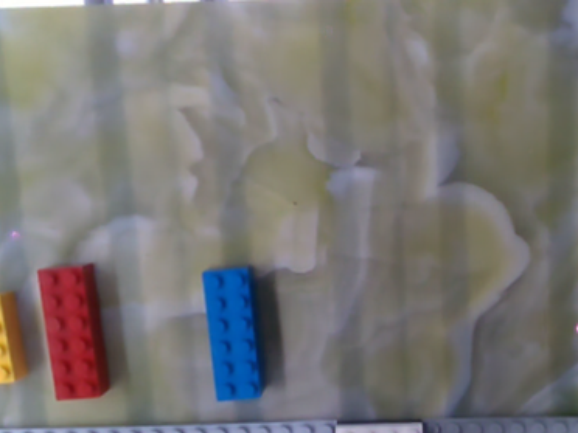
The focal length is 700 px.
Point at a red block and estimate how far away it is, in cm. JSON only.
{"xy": [70, 304], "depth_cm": 24.8}
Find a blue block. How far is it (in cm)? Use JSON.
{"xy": [229, 289], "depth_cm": 24.9}
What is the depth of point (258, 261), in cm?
25.8
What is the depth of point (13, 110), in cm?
24.9
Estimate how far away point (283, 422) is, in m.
0.264
